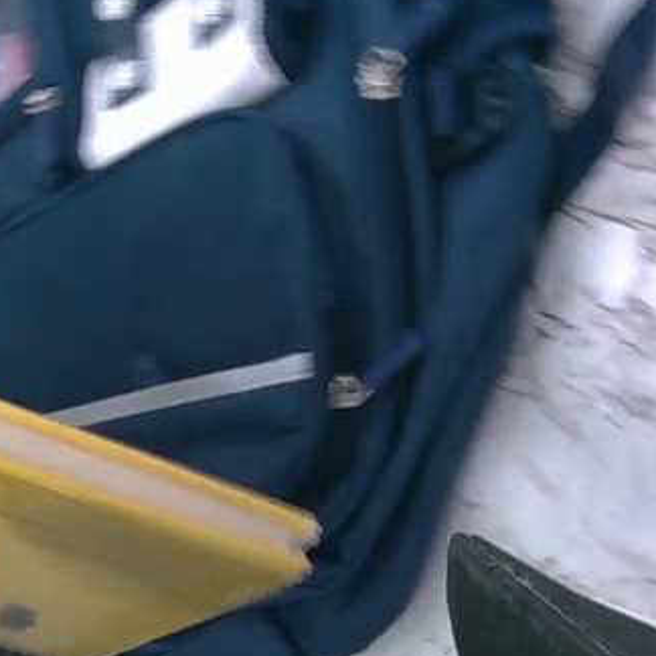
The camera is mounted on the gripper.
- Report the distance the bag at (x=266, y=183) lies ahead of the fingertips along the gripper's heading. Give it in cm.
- Approx. 17.5 centimetres.
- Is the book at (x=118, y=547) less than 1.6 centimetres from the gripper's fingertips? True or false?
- false
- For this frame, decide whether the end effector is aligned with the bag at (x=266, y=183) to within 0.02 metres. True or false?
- false
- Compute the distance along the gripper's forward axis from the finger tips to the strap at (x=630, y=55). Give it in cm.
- 20.3 centimetres ahead.
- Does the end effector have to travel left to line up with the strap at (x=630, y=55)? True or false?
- false
